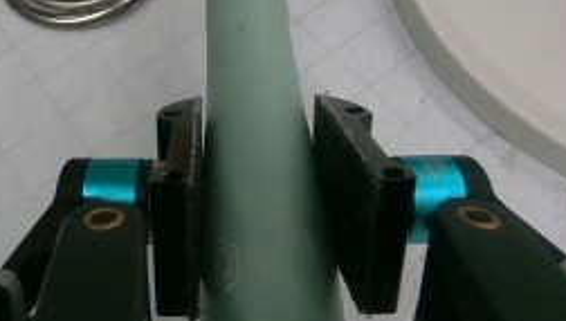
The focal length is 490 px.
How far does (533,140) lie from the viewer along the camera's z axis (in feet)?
0.581

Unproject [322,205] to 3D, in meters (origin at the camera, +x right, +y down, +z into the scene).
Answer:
(0.007, 0.008, 0.089)

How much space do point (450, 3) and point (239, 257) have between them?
0.152 m

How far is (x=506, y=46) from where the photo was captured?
18.6cm

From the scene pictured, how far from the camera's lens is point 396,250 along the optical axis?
0.249 ft

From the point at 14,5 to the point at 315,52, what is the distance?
0.399 ft

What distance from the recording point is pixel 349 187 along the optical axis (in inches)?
3.22

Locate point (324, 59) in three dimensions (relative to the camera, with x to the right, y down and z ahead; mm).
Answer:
(15, -39, 188)

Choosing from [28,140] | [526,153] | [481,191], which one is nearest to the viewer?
[481,191]

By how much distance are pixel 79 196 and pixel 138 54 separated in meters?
0.121

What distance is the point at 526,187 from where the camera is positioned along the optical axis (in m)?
0.176

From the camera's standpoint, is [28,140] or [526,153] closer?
[28,140]

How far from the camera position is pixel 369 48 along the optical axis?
0.192 m

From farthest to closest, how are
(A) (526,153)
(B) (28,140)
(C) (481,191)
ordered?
(A) (526,153) > (B) (28,140) > (C) (481,191)

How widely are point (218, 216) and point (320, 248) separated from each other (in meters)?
0.017

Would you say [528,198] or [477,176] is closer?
[477,176]

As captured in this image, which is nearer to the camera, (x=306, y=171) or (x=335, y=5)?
(x=306, y=171)

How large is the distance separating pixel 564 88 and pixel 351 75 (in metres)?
0.071

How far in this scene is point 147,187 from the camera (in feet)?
0.238

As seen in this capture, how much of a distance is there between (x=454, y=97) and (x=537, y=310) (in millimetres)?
140

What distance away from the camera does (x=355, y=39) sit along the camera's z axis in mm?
193

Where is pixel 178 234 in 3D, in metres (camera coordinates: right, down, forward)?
(-0.016, 0.011, 0.072)

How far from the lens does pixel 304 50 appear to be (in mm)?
188
